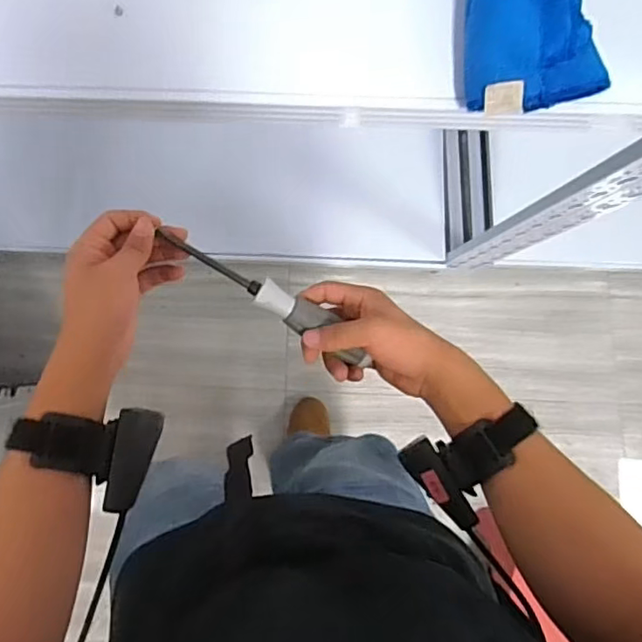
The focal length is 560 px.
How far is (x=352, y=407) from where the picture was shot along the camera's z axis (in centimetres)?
139.2

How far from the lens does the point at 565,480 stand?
43.7 centimetres

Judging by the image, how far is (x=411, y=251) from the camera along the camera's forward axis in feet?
4.492

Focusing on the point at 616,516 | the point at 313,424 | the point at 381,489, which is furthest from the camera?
the point at 313,424

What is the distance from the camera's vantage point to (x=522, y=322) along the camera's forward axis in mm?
1448

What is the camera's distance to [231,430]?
1327 millimetres

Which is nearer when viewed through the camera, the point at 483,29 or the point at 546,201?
the point at 483,29

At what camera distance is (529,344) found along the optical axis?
144.6 cm

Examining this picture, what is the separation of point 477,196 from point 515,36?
34.61 inches

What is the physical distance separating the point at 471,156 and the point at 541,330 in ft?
1.510

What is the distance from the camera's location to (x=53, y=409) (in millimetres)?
379

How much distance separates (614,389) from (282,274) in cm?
83.0

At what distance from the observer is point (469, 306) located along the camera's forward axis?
54.43 inches

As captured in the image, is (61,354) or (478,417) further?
(478,417)

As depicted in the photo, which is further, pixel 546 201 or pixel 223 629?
pixel 546 201

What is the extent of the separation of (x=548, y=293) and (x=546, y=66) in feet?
3.519

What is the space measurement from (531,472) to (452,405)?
0.227ft

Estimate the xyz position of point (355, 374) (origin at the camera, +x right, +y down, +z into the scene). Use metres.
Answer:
(0.027, 0.041, 0.488)

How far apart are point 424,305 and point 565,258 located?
0.454m

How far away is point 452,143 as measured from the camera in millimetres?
1327

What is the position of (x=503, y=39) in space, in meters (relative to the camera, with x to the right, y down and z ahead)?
(0.156, -0.244, 0.469)

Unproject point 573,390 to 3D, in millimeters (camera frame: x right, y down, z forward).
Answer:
(591, 151, 1436)

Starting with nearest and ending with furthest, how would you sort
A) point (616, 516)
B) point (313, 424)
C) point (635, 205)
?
point (616, 516)
point (313, 424)
point (635, 205)
